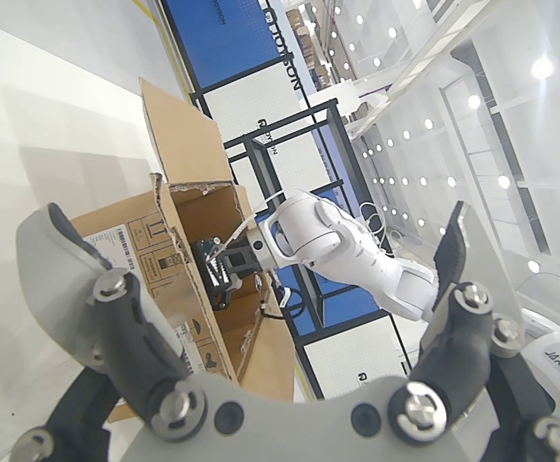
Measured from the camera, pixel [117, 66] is 2.03 metres away.
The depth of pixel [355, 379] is 3.59 metres.
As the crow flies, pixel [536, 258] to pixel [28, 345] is 6.27 metres.
